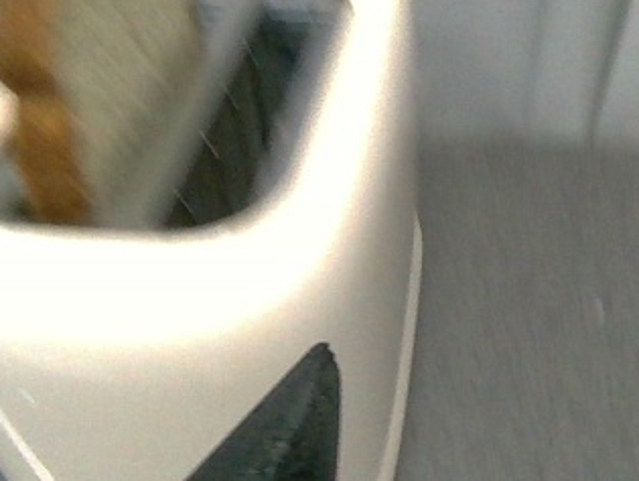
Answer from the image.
* **the spot at pixel 47,264 camera depth:** 20.0 cm
* **the spot at pixel 53,195 camera depth:** 21.9 cm
* **the spot at pixel 11,248 camera depth:** 20.3 cm
* **the spot at pixel 293,197 camera depth:** 21.3 cm
* **the spot at pixel 609,76 camera depth:** 45.8 cm
